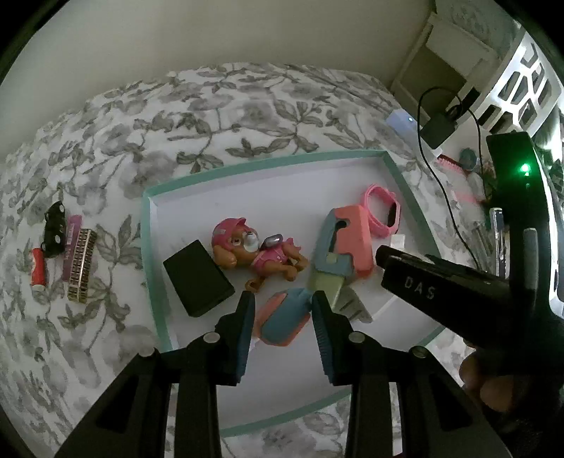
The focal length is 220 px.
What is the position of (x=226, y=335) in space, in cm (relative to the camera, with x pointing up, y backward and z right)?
(-4.0, -8.4, -2.3)

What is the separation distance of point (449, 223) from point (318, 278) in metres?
0.254

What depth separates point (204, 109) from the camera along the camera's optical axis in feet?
0.846

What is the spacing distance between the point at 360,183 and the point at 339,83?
0.886 ft

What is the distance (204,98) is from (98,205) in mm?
220

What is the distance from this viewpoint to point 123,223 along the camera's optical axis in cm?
18.9

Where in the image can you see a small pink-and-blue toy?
(282, 319)

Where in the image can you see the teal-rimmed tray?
(154, 282)

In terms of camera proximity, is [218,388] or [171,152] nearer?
[218,388]

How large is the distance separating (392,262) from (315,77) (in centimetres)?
40.9

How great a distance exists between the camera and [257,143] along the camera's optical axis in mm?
246

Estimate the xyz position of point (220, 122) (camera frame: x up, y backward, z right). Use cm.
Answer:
(16.0, -24.9, -8.0)

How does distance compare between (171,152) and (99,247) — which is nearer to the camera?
(99,247)

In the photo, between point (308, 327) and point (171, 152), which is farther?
point (171, 152)

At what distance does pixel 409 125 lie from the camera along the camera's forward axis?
0.294 metres

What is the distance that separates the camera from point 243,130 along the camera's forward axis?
0.814 feet

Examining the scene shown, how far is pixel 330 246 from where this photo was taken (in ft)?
0.634

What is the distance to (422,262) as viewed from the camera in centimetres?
11.1

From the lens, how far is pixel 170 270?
0.513 ft
